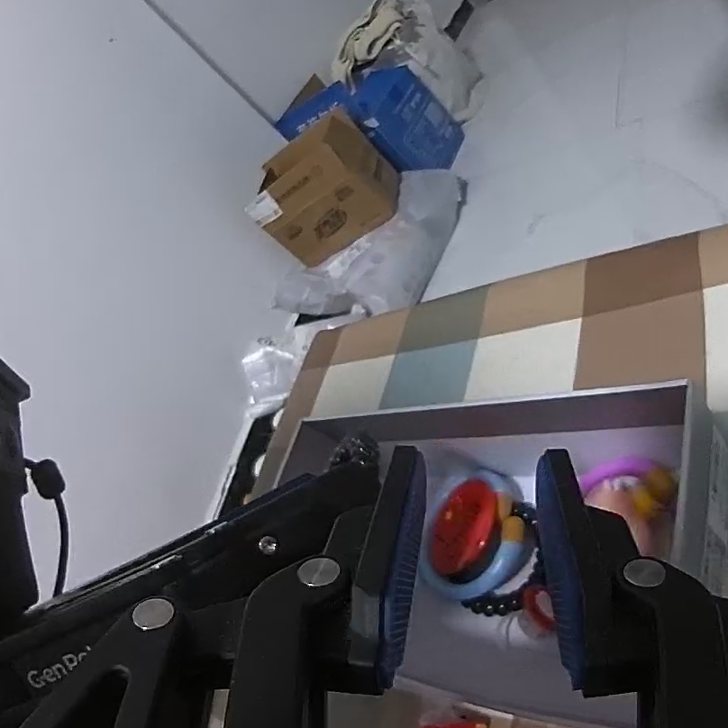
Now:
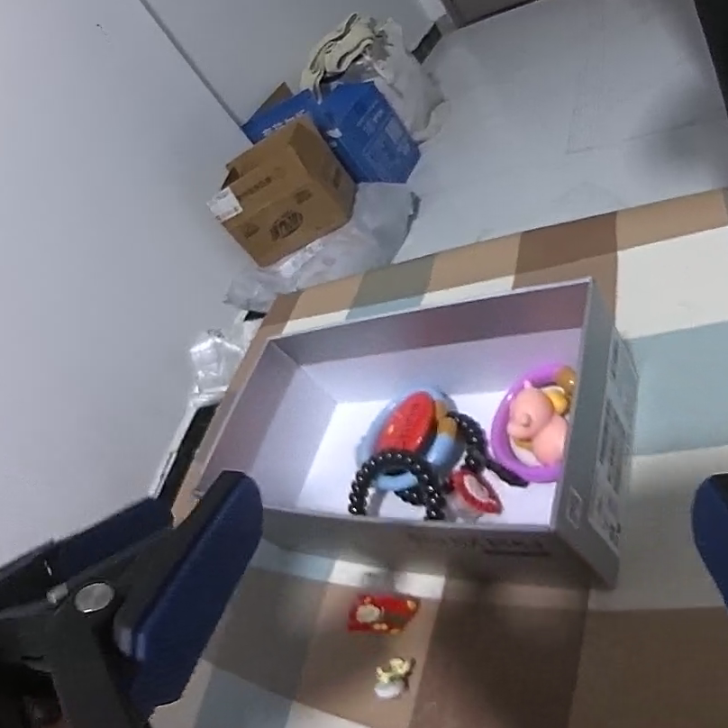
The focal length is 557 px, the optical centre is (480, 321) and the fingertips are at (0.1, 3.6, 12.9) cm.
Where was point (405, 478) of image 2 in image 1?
[469, 588]
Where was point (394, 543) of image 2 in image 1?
[459, 663]
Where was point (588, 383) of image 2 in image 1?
[690, 506]
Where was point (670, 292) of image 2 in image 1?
out of view
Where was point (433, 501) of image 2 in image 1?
[500, 617]
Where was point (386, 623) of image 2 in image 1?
out of view
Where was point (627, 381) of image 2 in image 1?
[727, 484]
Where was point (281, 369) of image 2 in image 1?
[321, 449]
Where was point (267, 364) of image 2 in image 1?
[304, 444]
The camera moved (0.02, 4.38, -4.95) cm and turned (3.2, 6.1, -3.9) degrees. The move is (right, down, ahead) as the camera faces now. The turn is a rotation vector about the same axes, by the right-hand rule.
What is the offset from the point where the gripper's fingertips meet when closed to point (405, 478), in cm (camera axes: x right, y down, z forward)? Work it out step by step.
Match in image 1: (469, 588)
Lens distortion: too large to triangulate
Depth by eye ≈ 24.0 cm
Right of the camera ≈ -3.3 cm
Down from the camera ≈ 7.0 cm
Offset = (right, down, depth) - fingertips = (-3.3, 7.0, 24.0) - (0.1, 3.6, 12.9) = (-3.4, 3.4, 11.1) cm
Between the fingers? no
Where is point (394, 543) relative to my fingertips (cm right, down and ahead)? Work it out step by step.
Match in image 1: (459, 663)
Lens distortion: too large to triangulate
Depth by eye ≈ 18.8 cm
Right of the camera ≈ -3.1 cm
Down from the camera ≈ 8.0 cm
Offset = (right, down, depth) - fingertips = (-3.1, 8.0, 18.8) - (0.1, 3.6, 12.9) = (-3.2, 4.4, 5.9) cm
Between the fingers? no
